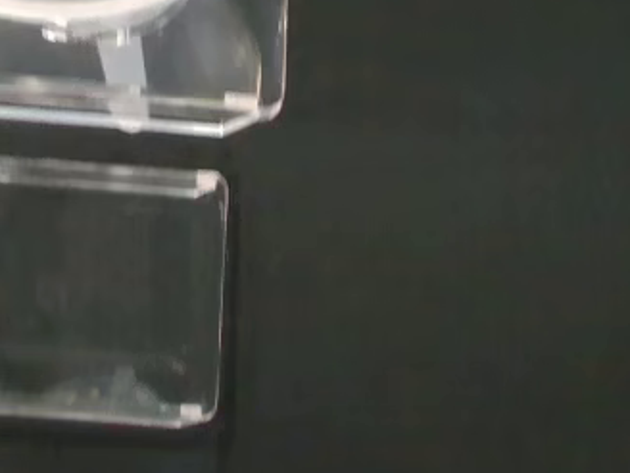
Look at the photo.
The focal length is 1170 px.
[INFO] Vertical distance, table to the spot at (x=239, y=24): 18.5 cm
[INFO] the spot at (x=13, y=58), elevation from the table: 18.5 cm
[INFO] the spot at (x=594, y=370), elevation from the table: 0.0 cm
